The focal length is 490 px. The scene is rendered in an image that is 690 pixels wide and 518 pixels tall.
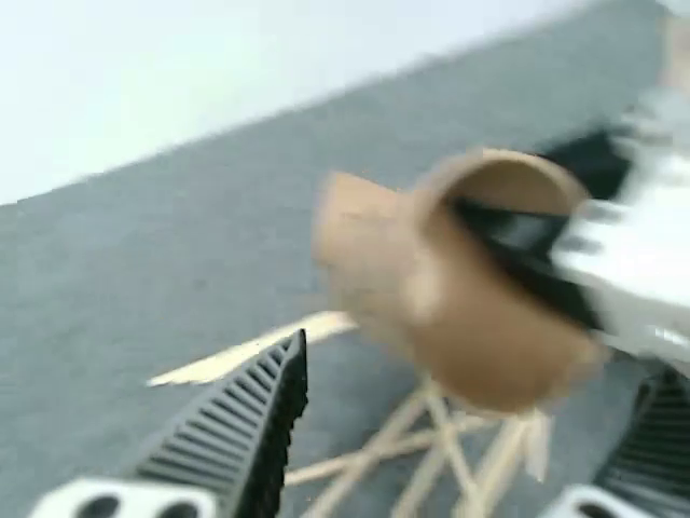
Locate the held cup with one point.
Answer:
(452, 282)

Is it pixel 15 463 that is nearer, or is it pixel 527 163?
pixel 527 163

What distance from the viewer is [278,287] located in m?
0.337

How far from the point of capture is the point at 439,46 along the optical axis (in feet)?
1.511

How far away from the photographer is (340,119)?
42.2 cm

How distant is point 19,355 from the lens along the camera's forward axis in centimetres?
32.6

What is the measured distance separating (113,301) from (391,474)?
22.0cm

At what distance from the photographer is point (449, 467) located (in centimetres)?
26.0

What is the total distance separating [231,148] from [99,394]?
22.2 centimetres

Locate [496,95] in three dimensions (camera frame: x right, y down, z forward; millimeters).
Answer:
(131, -136, 415)

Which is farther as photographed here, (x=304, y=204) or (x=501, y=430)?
(x=304, y=204)

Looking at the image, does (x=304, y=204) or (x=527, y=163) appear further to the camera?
(x=304, y=204)

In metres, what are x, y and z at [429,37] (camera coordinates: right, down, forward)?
(0.084, -0.209, 0.470)

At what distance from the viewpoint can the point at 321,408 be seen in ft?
0.929

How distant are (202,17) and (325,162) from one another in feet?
0.602

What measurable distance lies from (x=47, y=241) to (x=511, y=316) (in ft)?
1.214

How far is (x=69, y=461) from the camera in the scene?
280mm

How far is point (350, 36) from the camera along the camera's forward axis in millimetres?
492
